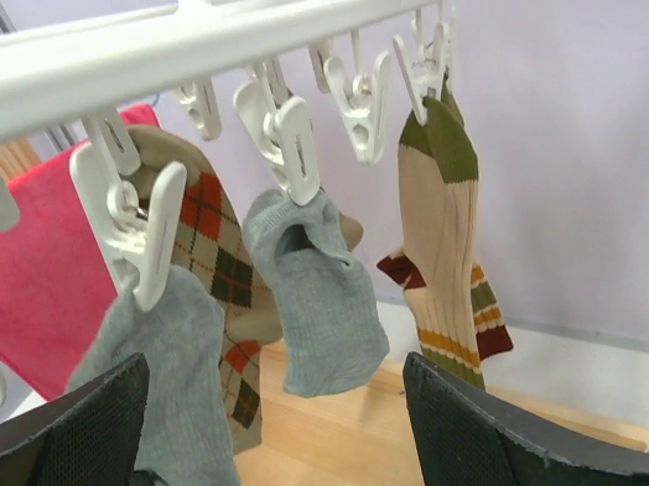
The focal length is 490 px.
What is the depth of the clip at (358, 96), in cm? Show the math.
Actual size ≈ 2.6 cm
Edges: (334, 95), (386, 98)
Size in pixels = sqrt((386 - 334)^2 + (98 - 95)^2) = 52 px
Depth = focal length * actual size / size in pixels = 490 * 2.6 / 52 = 24.5 cm
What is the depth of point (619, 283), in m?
0.535
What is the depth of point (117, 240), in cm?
16.2
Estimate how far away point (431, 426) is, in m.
0.124
